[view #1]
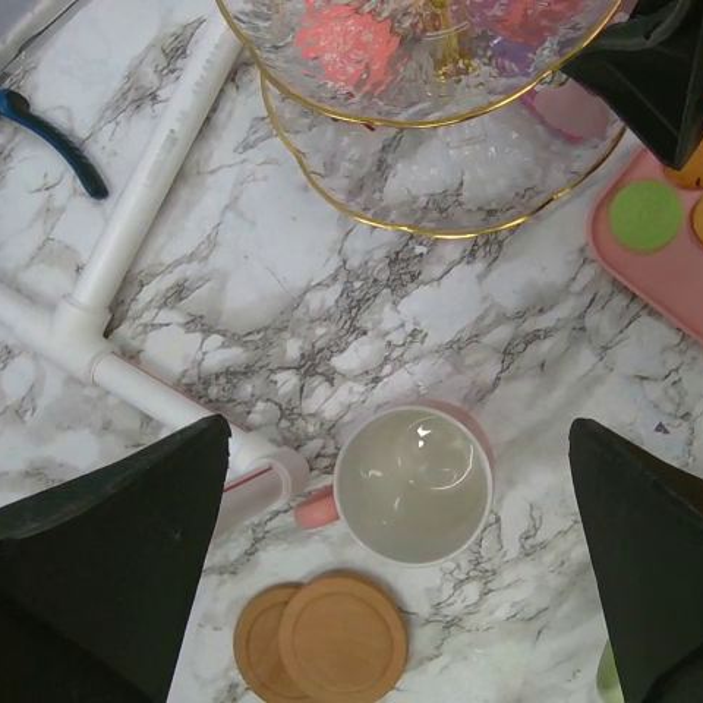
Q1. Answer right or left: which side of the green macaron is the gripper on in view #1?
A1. left

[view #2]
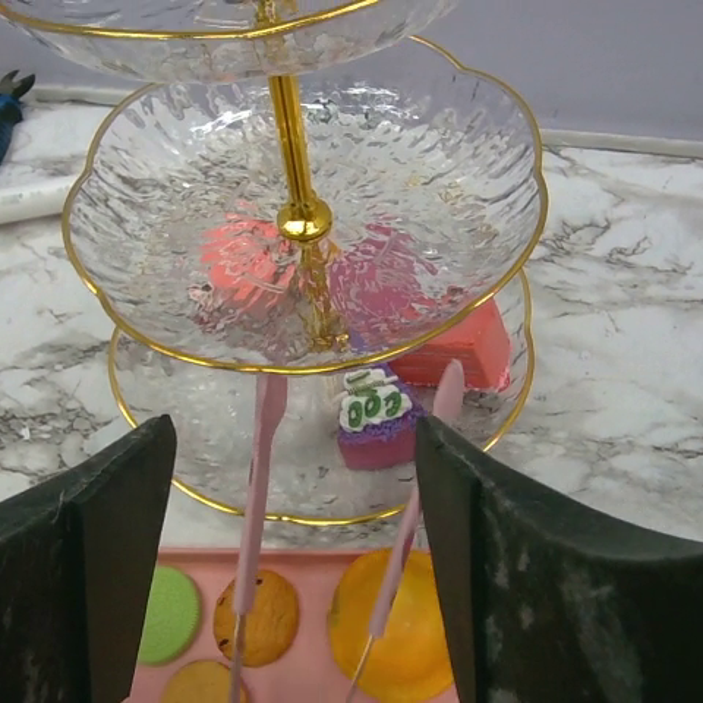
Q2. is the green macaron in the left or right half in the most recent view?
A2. left

